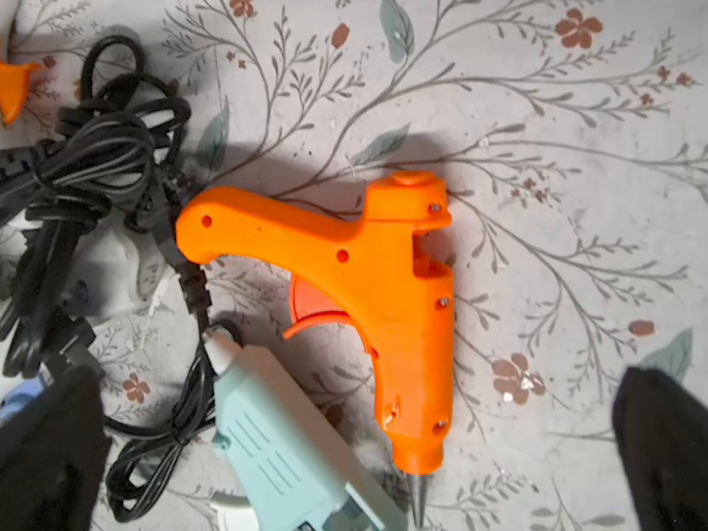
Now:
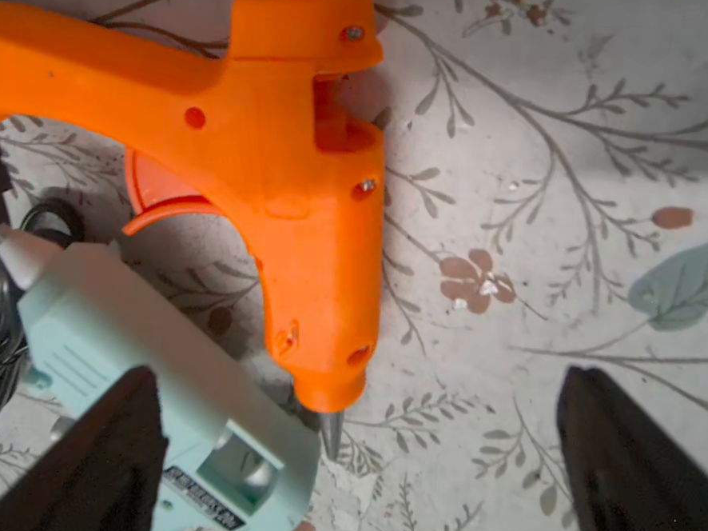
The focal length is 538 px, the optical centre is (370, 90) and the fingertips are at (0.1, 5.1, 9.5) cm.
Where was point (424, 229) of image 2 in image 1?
[480, 339]
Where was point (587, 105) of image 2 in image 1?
[577, 252]
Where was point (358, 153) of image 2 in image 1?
[438, 279]
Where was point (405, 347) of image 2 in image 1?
[470, 435]
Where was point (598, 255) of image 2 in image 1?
[597, 356]
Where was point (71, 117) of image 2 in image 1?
[265, 255]
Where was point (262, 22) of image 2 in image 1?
[384, 199]
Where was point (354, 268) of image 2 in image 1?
[436, 358]
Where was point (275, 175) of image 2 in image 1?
[388, 293]
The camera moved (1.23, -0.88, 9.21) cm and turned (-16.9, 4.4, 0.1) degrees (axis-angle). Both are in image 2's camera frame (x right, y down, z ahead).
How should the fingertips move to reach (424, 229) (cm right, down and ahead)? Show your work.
Same point in image 1: (480, 339)
Lens distortion: small, but non-square pixels can throw off triangulation
Depth: about 14.3 cm
Right of the camera: about 1.5 cm
Down from the camera: about 3.5 cm
From the fingertips = (right, down, depth) - fingertips = (1.5, 3.5, 14.3) - (0.1, 5.1, 9.5) = (1.4, -1.6, 4.8) cm
Between the fingers? no
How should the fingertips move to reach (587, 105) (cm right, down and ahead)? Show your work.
Same point in image 1: (577, 252)
Lens distortion: small
Without the rotation = (577, 252) rotated by (16.9, -4.4, -0.1) degrees = (523, 86)
Shift in x = 523 - 587 = -64 px
Pixels from centre = 523 - 370 = 153 px
Depth = (focal length * move right - pixels from centre * move ahead) / shift = (538 * 1.23 - 153 * 9.21) / (-64) = (661.74 - 1409.13) / (-64) = -747.39 / (-64) = 11.7 cm
Right of the camera = (x - centre x) * depth / focal length = (587 - 370) * 11.7 / 538 = 4.7 cm
Down from the camera = (y - centre y) * depth / focal length = (105 - 90) * 11.7 / 538 = 0.3 cm
From the fingertips = (right, down, depth) - fingertips = (4.7, 0.3, 11.7) - (0.1, 5.1, 9.5) = (4.6, -4.8, 2.2) cm
Between the fingers? no
